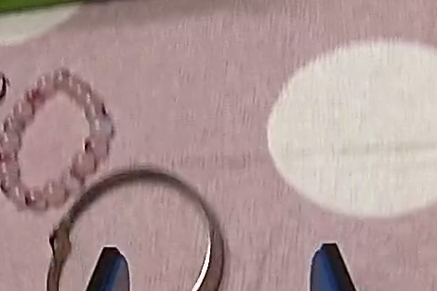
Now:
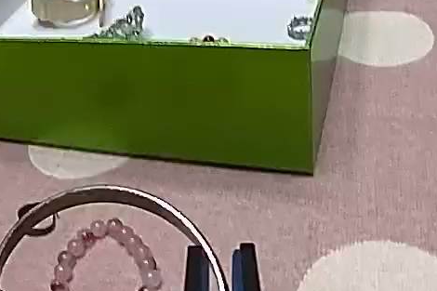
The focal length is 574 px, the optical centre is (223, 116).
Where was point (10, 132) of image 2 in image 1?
out of view
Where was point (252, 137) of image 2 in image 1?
out of view
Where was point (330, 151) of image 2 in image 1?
out of view
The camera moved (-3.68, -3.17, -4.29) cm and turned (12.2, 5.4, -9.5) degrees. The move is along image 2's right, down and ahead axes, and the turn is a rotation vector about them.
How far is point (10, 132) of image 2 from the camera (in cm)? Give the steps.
Match in image 1: out of view, so can't triangulate
Estimated depth ≈ 32.3 cm
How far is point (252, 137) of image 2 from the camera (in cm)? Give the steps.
Match in image 1: out of view, so can't triangulate
Estimated depth ≈ 27.5 cm
